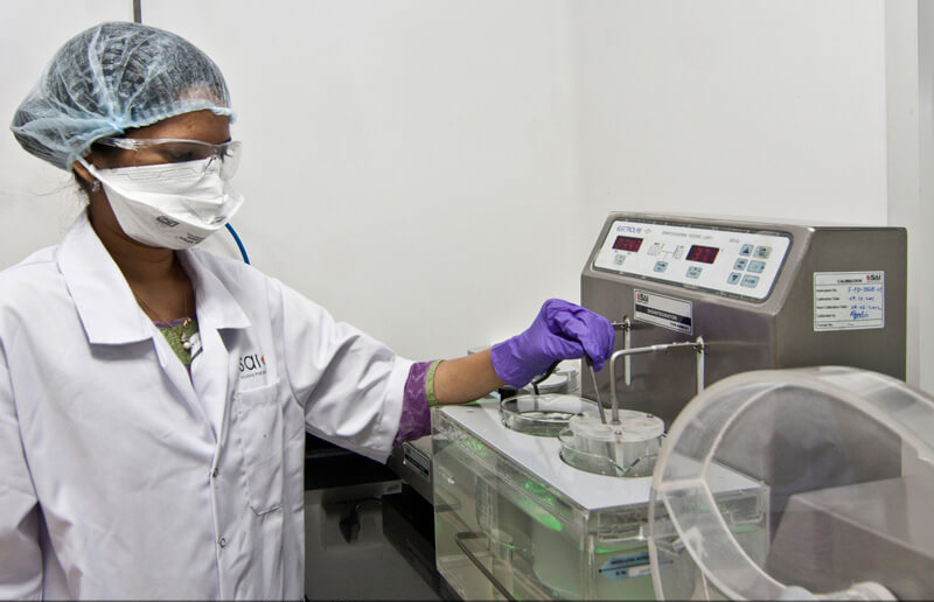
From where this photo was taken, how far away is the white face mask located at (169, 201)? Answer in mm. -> Depth: 1173 mm.
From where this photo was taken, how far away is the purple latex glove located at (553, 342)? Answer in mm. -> Depth: 1242 mm.
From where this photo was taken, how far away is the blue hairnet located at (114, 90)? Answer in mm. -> Depth: 1170 mm.
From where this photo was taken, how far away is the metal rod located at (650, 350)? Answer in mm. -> Depth: 1173 mm.
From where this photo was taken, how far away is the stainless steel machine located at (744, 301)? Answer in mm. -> Depth: 1096 mm.
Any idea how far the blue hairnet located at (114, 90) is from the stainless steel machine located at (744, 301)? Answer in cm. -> It comes to 70 cm.
